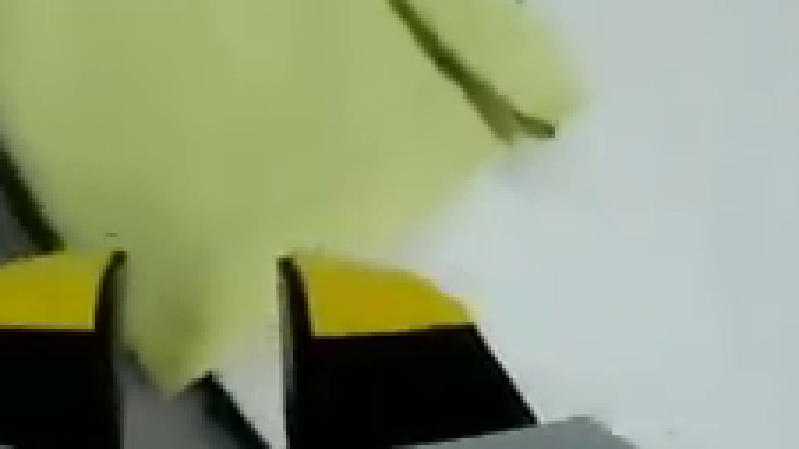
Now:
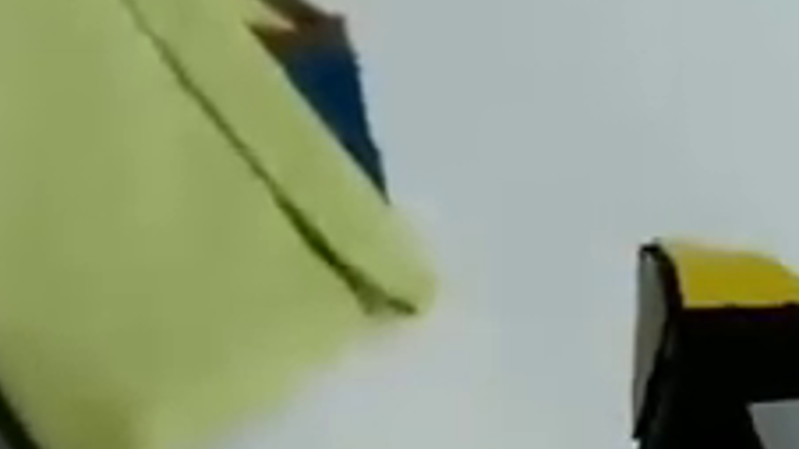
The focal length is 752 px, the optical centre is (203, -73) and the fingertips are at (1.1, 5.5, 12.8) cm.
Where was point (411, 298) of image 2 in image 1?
[552, 115]
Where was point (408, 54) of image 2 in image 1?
out of view
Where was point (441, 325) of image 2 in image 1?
[590, 142]
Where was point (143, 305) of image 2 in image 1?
[235, 136]
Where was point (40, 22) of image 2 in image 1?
out of view
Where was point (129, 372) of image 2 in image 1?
[223, 222]
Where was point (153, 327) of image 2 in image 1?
[254, 167]
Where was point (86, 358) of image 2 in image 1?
[169, 203]
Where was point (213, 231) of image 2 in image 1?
[319, 46]
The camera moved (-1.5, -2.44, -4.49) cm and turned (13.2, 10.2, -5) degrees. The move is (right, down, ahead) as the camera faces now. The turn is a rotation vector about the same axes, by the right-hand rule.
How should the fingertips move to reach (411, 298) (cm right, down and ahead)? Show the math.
Same point in image 1: (552, 115)
Lens distortion: too large to triangulate
Depth by eye ~ 27.5 cm
Right of the camera ~ 8.6 cm
Down from the camera ~ 15.4 cm
From the fingertips = (right, down, depth) - fingertips = (8.6, 15.4, 27.5) - (1.1, 5.5, 12.8) = (7.5, 9.9, 14.7) cm
Between the fingers? no
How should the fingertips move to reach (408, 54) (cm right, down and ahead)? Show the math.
Same point in image 1: out of view, so can't triangulate
Depth by eye ~ 37.1 cm
Right of the camera ~ 10.5 cm
Down from the camera ~ 6.5 cm
From the fingertips = (right, down, depth) - fingertips = (10.5, 6.5, 37.1) - (1.1, 5.5, 12.8) = (9.4, 1.0, 24.3) cm
Between the fingers? no
